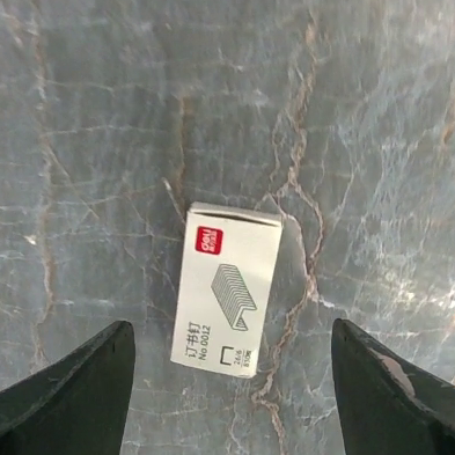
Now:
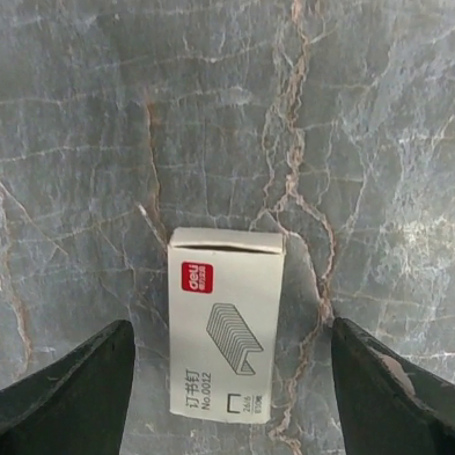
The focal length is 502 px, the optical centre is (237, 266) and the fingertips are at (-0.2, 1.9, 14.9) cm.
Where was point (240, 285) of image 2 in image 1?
[244, 250]
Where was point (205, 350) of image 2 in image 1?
[208, 305]
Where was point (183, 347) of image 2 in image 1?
[189, 302]
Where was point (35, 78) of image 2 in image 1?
[94, 67]
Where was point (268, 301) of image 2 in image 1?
[265, 266]
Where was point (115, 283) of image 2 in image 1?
[135, 246]
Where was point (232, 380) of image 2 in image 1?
[227, 334]
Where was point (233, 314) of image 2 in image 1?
[235, 274]
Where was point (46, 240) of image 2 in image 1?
[82, 203]
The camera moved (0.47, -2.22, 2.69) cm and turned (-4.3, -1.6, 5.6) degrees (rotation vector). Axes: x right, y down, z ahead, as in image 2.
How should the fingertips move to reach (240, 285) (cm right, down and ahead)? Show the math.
Match in image 1: (244, 250)
Lens distortion: small
Without the rotation = (244, 250) rotated by (4.3, 1.6, -5.6) degrees = (255, 211)
Disparity in y = 211 - 285 = -74 px
Pixels from centre = 211 - 266 = -55 px
Depth = (focal length * move down - pixels from centre * move ahead) / disparity = (502 * (-2.22) - (-55) * 2.69) / (-74) = (-1114.44 - (-147.95)) / (-74) = -966.49 / (-74) = 13.1 cm
Right of the camera = (x - centre x) * depth / focal length = (240 - 237) * 13.1 / 502 = 0.1 cm
Down from the camera = (y - centre y) * depth / focal length = (285 - 266) * 13.1 / 502 = 0.5 cm
From the fingertips = (right, down, depth) - fingertips = (0.1, 0.5, 13.1) - (-0.2, 1.9, 14.9) = (0.3, -1.4, -1.8) cm
Between the fingers? no
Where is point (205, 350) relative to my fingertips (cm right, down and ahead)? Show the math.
Match in image 1: (208, 305)
Lens distortion: small
Without the rotation = (208, 305) rotated by (4.3, 1.6, -5.6) degrees = (224, 269)
Disparity in y = 269 - 350 = -81 px
Pixels from centre = 269 - 266 = 3 px
Depth = (focal length * move down - pixels from centre * move ahead) / disparity = (502 * (-2.22) - 3 * 2.69) / (-81) = (-1114.44 - 8.07) / (-81) = -1122.51 / (-81) = 13.9 cm
Right of the camera = (x - centre x) * depth / focal length = (205 - 237) * 13.9 / 502 = -0.9 cm
Down from the camera = (y - centre y) * depth / focal length = (350 - 266) * 13.9 / 502 = 2.3 cm
From the fingertips = (right, down, depth) - fingertips = (-0.9, 2.3, 13.9) - (-0.2, 1.9, 14.9) = (-0.7, 0.4, -1.0) cm
Between the fingers? yes
